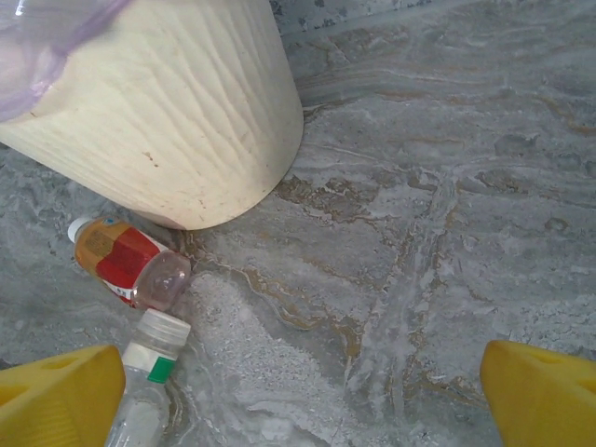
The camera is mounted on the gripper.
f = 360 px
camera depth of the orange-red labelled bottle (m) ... 0.302
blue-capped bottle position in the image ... not found
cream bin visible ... true
